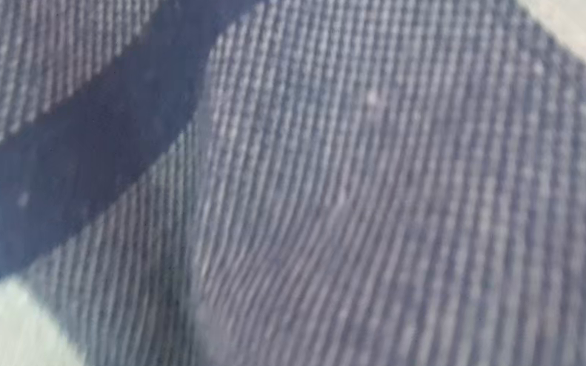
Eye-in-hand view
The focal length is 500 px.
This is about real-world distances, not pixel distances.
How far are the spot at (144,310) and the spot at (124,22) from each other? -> roughly 5.4 cm
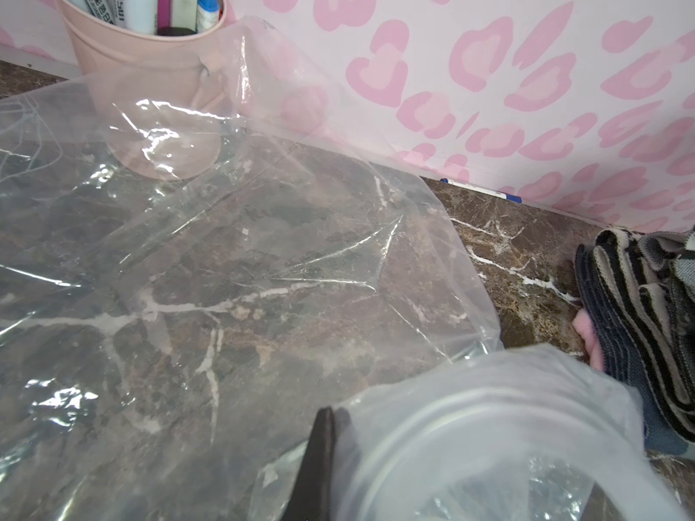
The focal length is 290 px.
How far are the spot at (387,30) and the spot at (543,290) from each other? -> roughly 33.9 cm
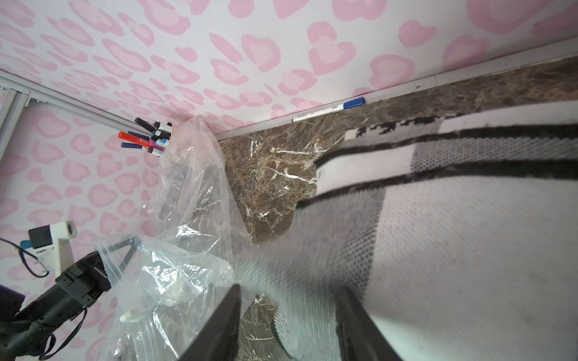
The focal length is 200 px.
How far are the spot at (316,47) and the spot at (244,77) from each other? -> roughly 14.4 cm
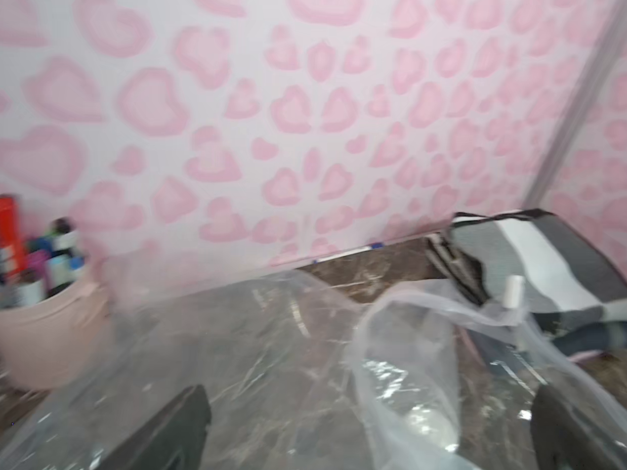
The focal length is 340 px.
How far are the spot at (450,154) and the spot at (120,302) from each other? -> roughly 56.9 cm
